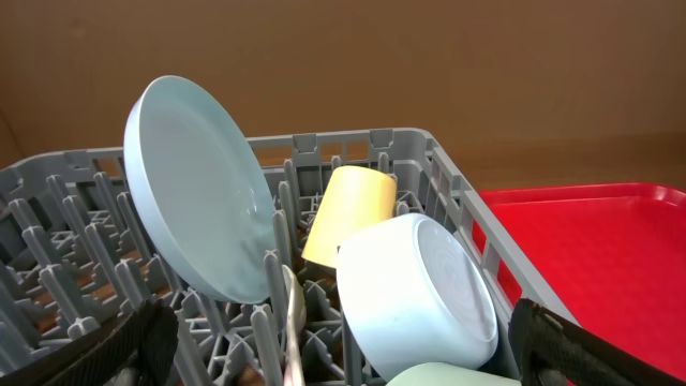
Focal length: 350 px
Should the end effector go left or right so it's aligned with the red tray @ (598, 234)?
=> From what I can see, right.
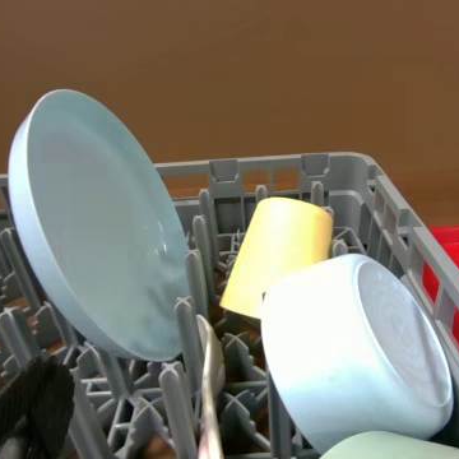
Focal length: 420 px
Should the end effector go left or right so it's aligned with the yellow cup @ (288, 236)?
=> From what I can see, right.
